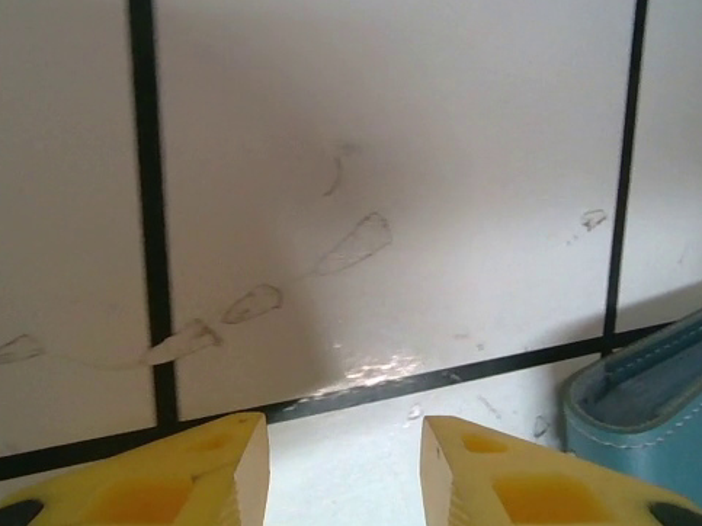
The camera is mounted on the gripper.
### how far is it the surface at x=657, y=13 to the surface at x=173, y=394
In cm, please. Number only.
12.3

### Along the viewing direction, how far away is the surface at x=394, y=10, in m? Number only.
0.096

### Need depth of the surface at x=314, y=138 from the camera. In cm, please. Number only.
9.5

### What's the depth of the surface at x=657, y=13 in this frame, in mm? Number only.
120

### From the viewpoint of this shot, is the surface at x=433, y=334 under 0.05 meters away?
no

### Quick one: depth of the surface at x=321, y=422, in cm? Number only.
10.9

